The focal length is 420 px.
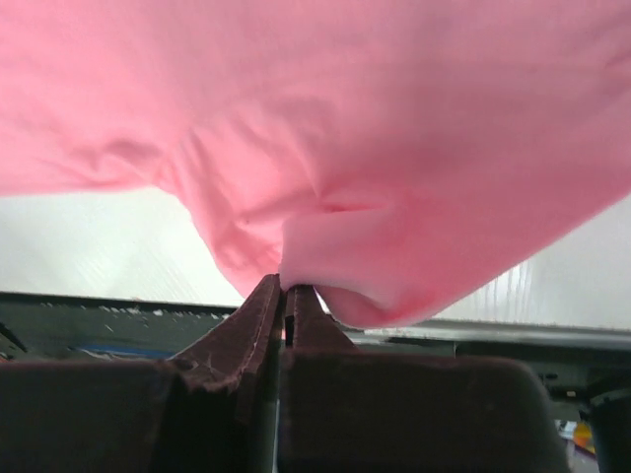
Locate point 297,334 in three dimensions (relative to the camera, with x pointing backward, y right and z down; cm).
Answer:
(-8.9, -0.4, 2.1)

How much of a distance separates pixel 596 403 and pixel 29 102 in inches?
12.91

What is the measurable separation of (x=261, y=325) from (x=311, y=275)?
56 millimetres

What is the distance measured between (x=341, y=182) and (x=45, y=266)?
0.243 metres

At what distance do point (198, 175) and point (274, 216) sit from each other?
39 millimetres

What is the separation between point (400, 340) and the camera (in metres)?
0.263

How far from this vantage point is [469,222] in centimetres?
17.6

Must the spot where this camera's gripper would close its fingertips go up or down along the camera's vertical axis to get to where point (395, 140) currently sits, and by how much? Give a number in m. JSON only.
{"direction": "up", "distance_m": 0.053}

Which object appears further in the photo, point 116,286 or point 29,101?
point 116,286

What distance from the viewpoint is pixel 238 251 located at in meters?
0.214

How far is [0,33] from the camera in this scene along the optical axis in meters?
0.164

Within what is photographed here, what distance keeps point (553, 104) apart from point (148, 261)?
0.228 meters

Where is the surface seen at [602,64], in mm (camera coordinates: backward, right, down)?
(-129, 86, -51)

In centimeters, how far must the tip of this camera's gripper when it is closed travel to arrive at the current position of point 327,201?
4.8

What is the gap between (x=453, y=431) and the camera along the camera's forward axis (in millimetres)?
31

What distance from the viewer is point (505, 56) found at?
0.133 metres

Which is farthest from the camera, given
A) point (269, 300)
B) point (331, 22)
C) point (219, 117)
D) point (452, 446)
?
point (219, 117)

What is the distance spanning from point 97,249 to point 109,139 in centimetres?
10.1

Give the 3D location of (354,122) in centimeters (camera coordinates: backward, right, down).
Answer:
(-15.8, 1.4, -4.2)

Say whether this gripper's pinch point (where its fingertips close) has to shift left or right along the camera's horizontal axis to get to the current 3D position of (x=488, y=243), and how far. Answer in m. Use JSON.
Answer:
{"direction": "right", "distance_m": 0.085}

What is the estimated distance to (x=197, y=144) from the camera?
18.0 cm

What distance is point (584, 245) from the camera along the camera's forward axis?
180 mm

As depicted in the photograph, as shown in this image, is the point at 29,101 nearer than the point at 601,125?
No

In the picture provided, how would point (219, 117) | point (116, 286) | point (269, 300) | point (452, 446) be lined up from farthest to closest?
1. point (116, 286)
2. point (219, 117)
3. point (269, 300)
4. point (452, 446)

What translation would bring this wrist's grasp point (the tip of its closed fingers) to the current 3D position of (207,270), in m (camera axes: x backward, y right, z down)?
(-0.105, -0.053, 0.003)

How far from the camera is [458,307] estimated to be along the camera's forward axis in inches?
8.92

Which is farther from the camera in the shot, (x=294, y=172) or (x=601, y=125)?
(x=294, y=172)
